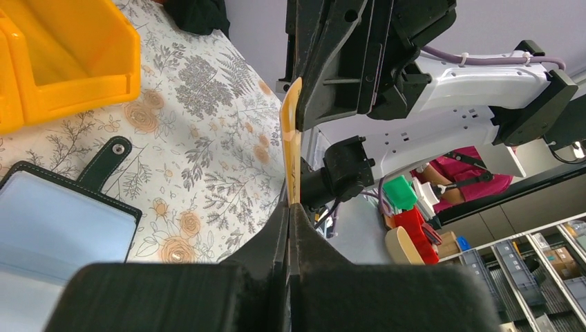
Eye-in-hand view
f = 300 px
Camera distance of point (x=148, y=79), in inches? About 15.7 inches.
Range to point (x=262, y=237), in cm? About 9.6 centimeters.
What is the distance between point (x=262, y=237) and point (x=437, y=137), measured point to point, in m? About 0.428 meters.
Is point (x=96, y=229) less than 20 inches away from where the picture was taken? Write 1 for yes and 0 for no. 1
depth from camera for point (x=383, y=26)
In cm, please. About 21.4 centimeters.
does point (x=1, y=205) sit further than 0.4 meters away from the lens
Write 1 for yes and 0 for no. 0
